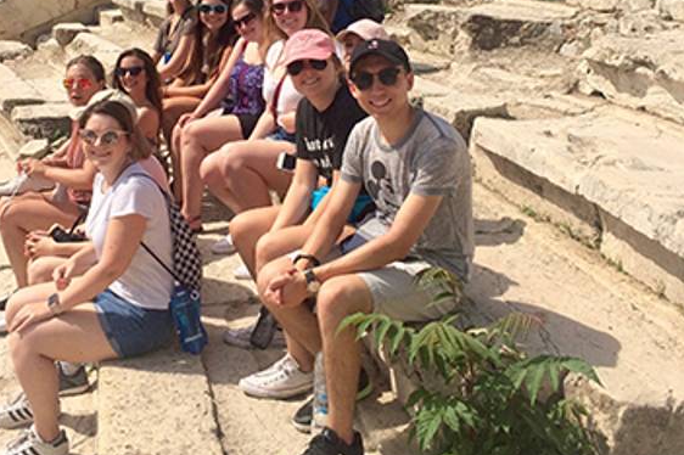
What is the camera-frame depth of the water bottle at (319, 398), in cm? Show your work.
Edge pixels: (320, 352), (319, 432)
Actual span across the line of sight ≈ 25.8 cm
Span in the image = √((320 - 319)² + (432 - 352)²) = 80 px
Focal length ≈ 860 px
Distance from the camera = focal length × actual span / span in the image = 860 × 25.8 / 80 = 277.4 cm
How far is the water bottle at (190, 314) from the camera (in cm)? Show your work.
Edge pixels: (180, 283), (194, 354)
Actual span across the line of sight ≈ 27.4 cm
Span in the image = √((194 - 180)² + (354 - 283)²) = 72 px
Distance from the camera = focal length × actual span / span in the image = 860 × 27.4 / 72 = 327.3 cm
